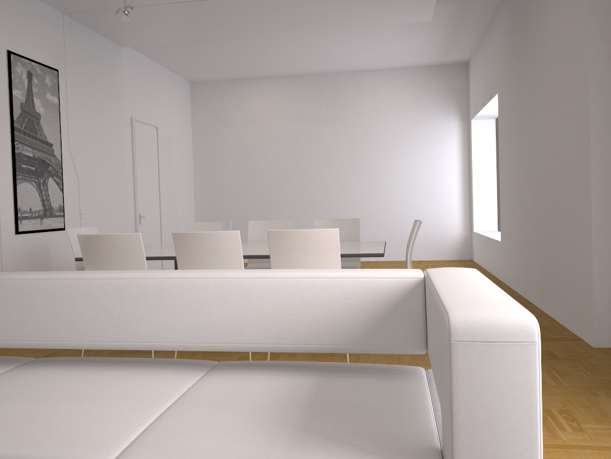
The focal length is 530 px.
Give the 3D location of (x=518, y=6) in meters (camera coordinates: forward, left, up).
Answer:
(5.68, -2.29, 2.27)

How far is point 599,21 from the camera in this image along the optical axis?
3717 millimetres

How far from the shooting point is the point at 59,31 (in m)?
5.92

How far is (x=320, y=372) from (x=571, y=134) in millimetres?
3337

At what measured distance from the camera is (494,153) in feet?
30.0

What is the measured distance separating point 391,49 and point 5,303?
24.9 feet

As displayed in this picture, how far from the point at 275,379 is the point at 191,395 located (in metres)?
0.27

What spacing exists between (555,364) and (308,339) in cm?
241

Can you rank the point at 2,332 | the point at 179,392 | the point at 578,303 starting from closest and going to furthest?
the point at 179,392, the point at 2,332, the point at 578,303

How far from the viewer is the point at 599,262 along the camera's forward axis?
376 centimetres

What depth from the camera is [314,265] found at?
3476mm

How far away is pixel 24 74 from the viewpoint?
5308 mm

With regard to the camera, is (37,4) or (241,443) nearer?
(241,443)

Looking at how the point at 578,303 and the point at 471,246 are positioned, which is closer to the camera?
the point at 578,303

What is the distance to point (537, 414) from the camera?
1.05 m

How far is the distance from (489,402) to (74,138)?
607cm

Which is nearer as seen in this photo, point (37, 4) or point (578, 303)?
point (578, 303)

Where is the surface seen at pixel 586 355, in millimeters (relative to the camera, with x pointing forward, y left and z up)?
(3599, -1910, -934)

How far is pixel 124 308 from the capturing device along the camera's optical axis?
186cm

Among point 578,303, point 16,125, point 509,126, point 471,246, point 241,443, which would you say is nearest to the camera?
point 241,443

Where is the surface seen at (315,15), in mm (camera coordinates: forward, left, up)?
(6304, -117, 2410)

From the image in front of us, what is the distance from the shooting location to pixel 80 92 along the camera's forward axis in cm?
630

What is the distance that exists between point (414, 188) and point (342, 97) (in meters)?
2.13
